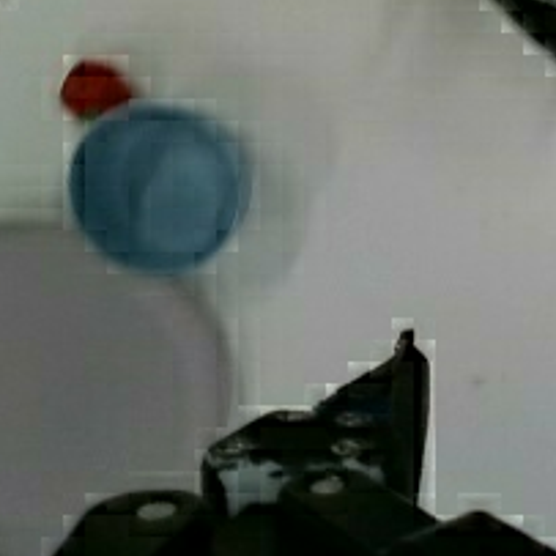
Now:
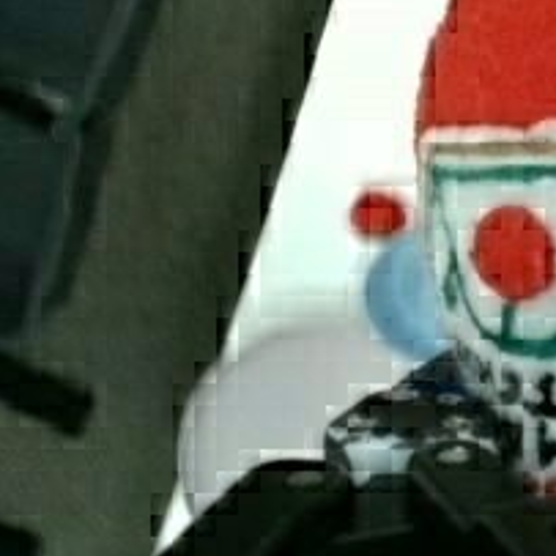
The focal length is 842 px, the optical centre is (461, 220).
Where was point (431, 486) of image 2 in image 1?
on the gripper
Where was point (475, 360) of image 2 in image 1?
moved
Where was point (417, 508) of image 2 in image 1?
on the gripper
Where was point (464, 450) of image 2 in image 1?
on the gripper
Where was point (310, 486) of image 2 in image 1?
on the gripper
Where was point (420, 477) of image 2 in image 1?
on the gripper
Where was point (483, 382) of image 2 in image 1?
moved
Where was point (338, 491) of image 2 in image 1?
on the gripper
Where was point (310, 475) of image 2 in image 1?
on the gripper
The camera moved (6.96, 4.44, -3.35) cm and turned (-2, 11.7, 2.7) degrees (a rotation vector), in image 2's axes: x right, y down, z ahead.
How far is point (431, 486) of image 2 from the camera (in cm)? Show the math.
Match in image 1: it moves with the camera, so can't triangulate
Depth by eye ~ 10.2 cm
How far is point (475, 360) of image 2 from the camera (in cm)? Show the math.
Match in image 1: it moved, so can't triangulate
Depth by eye ~ 12.4 cm
